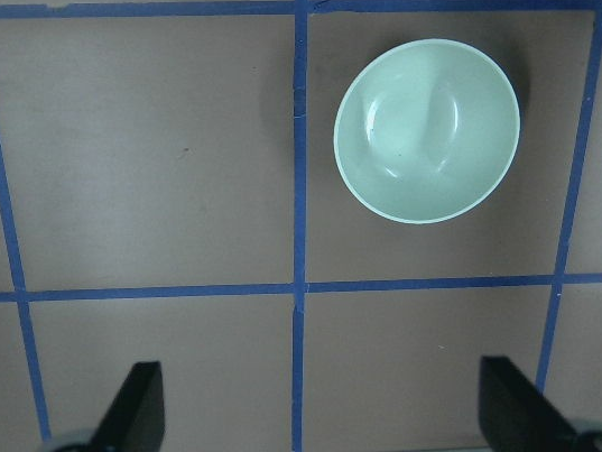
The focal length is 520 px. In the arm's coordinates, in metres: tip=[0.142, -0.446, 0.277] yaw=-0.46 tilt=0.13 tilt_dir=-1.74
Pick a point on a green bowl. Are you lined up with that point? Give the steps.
Green bowl: pixel (428, 130)
Going straight down, the gripper lands at: (280, 172)
Error right in the image ≈ 0.122 m
Error up in the image ≈ 0.034 m
Image right, in the arm's axes = (cos(yaw), sin(yaw)) = (cos(-0.46), sin(-0.46)) = (0.896, -0.444)
Image up, in the arm's axes = (-sin(yaw), cos(yaw)) = (0.444, 0.896)
Move = error right × image right + error up × image up = 0.122 × (0.896, -0.444) + 0.034 × (0.444, 0.896) = (0.124, -0.024) m
Target = tip + move = (0.142, -0.446) + (0.124, -0.024) = (0.266, -0.470) m
Distance to move = √(0.124² + (-0.024)²) = 0.126 m
Lined up (within 0.02 m)? 0.126 ≥ 0.02, so no
